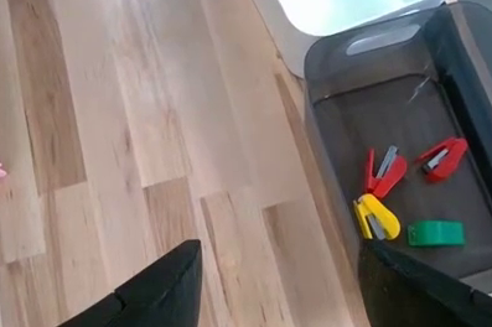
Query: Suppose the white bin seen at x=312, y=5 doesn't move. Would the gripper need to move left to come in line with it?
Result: no
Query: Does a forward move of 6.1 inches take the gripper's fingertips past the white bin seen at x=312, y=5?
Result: no
